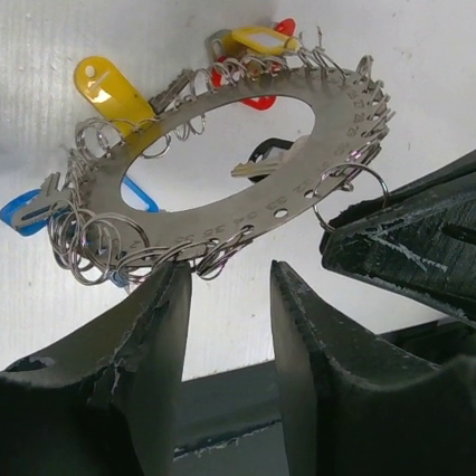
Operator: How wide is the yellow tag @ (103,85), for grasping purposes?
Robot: 2.2 centimeters
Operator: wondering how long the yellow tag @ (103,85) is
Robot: 4.2 centimeters
